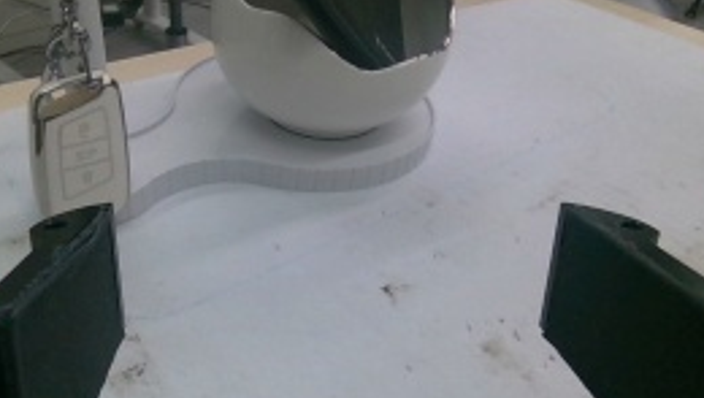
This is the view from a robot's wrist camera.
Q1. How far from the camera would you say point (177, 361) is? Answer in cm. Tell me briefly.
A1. Looks like 22 cm.

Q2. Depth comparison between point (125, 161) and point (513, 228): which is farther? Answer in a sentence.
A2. Point (513, 228) lies farther out.

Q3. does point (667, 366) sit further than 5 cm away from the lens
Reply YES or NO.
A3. YES

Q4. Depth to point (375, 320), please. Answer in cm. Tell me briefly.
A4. 26 cm from the camera.

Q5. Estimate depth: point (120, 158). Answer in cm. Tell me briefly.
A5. 27 cm, roughly.

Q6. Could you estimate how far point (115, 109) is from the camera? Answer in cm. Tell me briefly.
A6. Roughly 26 cm from the viewpoint.

